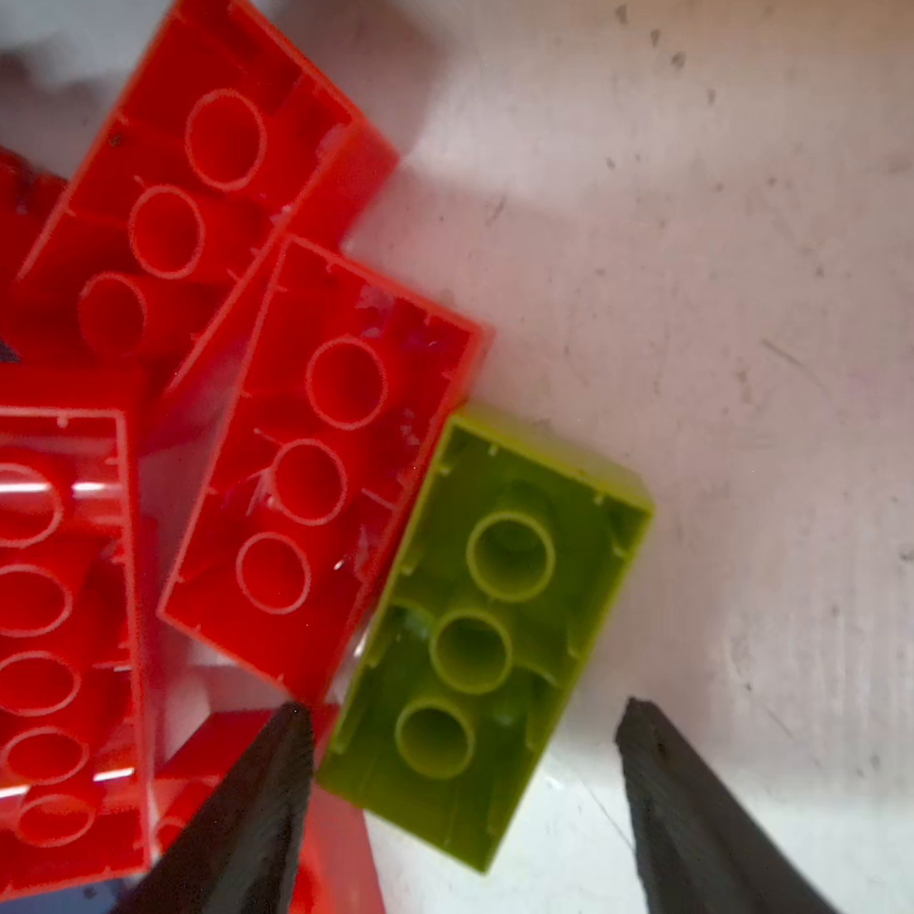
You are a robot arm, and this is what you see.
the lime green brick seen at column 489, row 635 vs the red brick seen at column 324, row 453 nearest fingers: lime green brick
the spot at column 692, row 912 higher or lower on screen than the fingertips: lower
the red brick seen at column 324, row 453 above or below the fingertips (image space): above
